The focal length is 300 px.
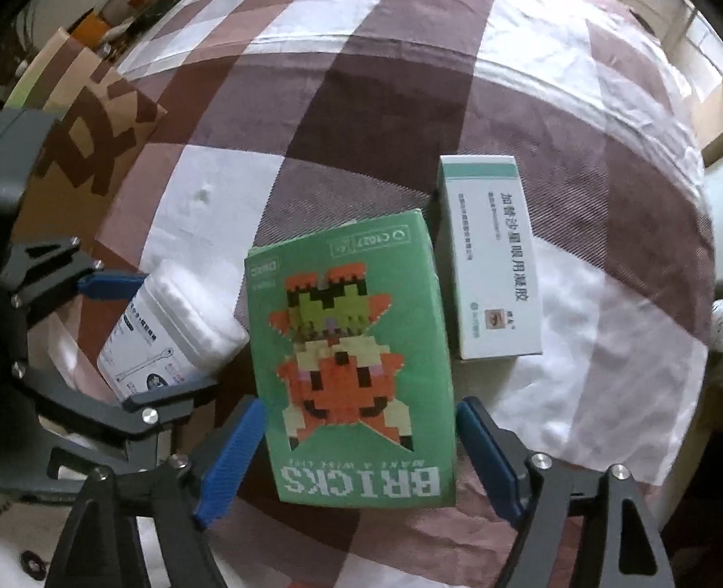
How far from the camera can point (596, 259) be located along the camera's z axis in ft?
0.42

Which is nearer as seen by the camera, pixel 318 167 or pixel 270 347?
pixel 270 347

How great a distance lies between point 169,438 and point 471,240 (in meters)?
0.21

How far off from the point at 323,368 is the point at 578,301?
13.1cm

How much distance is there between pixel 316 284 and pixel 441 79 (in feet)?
0.53

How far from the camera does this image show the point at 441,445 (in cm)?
8.8

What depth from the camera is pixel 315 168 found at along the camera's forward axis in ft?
0.53

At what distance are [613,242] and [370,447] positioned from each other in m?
0.17

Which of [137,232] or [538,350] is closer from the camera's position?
[538,350]

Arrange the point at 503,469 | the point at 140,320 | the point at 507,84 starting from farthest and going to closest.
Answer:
the point at 507,84, the point at 140,320, the point at 503,469

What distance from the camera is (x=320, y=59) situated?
0.578 ft

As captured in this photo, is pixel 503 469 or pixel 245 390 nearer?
pixel 503 469

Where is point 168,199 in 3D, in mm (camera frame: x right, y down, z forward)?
(-142, -73, 184)

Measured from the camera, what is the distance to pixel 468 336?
0.356 ft

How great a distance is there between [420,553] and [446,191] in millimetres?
191

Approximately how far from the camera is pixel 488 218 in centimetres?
11.4

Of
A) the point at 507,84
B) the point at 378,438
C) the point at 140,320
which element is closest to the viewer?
the point at 378,438

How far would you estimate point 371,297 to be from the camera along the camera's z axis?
0.10m

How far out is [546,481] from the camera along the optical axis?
0.189 ft

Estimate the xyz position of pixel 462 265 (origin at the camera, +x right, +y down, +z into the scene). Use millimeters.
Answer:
(39, -11, 113)

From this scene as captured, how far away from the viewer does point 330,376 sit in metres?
0.10

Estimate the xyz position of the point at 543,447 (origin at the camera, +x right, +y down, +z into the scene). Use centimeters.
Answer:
(9.5, 7.7, 12.1)

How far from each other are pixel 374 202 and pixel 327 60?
0.13 m
